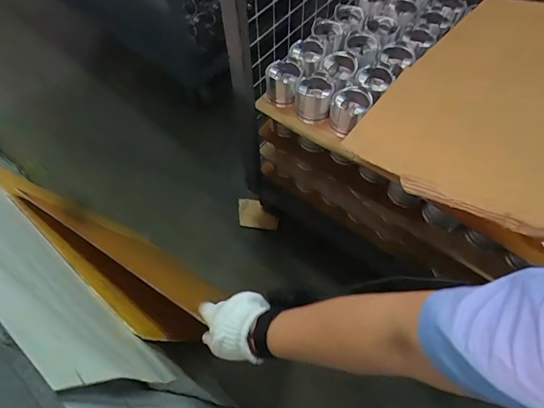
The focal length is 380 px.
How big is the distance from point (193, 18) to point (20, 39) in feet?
2.488

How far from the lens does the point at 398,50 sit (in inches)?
39.57

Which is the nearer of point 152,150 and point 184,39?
point 184,39

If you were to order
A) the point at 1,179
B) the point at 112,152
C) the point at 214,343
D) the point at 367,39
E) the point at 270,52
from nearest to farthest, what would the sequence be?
1. the point at 214,343
2. the point at 1,179
3. the point at 270,52
4. the point at 367,39
5. the point at 112,152

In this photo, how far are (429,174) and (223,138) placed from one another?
2.396 ft

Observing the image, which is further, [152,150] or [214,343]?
[152,150]

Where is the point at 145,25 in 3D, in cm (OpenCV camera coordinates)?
(-44.0, -62.1, 131.7)

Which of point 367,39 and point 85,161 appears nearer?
point 367,39

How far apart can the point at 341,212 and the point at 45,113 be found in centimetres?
109.5

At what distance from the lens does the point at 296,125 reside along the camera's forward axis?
946 millimetres

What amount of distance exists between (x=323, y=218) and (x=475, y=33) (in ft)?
2.007

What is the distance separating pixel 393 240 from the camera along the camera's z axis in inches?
40.38

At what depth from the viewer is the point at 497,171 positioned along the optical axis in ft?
4.185

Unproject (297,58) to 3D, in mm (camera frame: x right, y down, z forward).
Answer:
(65, -375, 974)

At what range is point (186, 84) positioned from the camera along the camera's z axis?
5.031ft

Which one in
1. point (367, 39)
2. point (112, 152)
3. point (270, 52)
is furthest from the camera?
point (112, 152)

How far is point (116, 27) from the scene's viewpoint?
1407 millimetres

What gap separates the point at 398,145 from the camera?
1.224 m

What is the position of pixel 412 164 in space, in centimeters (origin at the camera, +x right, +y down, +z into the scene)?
(47.0, -13.2, 126.8)

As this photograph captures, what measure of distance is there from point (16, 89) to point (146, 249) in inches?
42.08

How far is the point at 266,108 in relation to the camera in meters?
0.959

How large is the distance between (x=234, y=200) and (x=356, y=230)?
53.2 cm

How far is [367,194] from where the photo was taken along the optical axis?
980 mm
